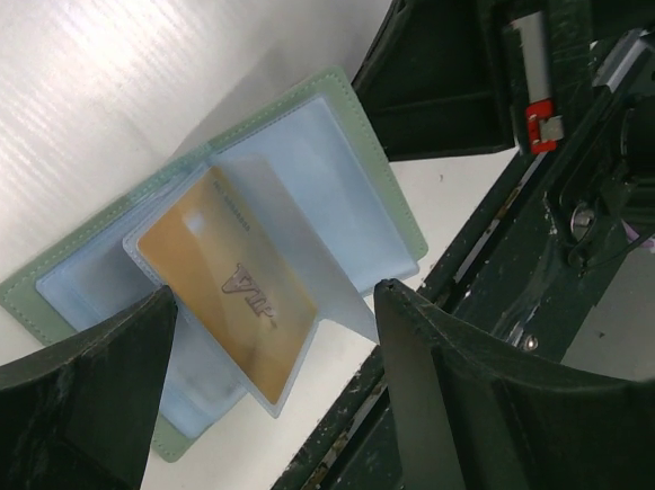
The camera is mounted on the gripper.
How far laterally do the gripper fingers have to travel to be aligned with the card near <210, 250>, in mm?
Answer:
Something like 25 mm left.
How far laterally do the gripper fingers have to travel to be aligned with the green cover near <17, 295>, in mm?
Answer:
Something like 96 mm left.
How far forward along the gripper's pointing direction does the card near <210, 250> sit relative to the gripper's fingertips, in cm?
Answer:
About 1.7 cm, forward only.
